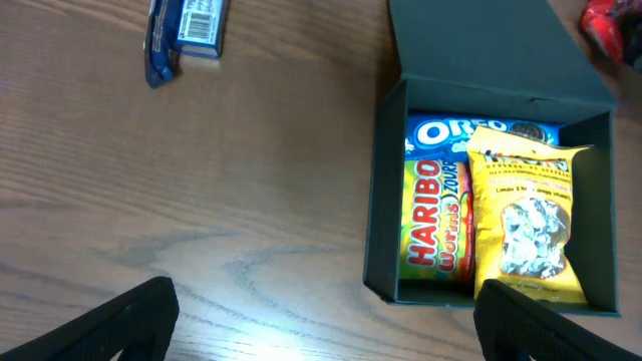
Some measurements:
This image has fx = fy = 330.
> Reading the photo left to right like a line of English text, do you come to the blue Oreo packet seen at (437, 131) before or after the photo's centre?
after
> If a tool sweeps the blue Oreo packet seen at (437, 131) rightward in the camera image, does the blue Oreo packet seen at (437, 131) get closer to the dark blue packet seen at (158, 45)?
no
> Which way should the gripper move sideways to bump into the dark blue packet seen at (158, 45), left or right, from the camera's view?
left
